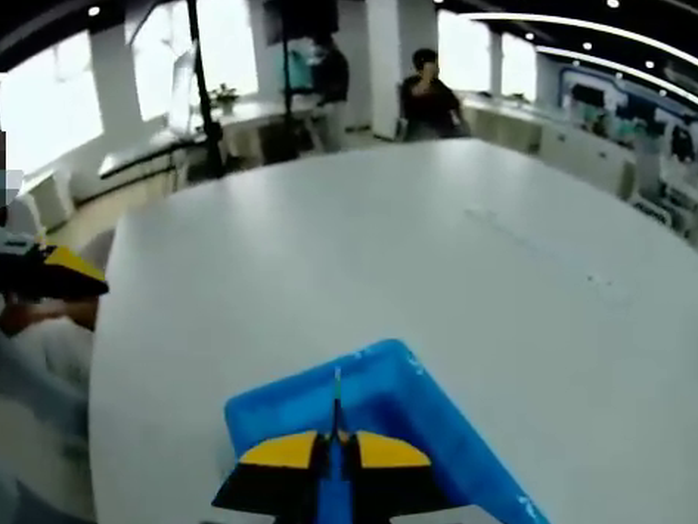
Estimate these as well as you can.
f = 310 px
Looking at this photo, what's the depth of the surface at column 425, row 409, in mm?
176

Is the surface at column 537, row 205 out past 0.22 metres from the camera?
Yes

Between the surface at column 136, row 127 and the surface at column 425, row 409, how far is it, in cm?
434.6

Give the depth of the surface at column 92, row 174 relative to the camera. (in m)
2.978

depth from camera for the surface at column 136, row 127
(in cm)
302.9

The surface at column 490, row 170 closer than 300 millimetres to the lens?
No

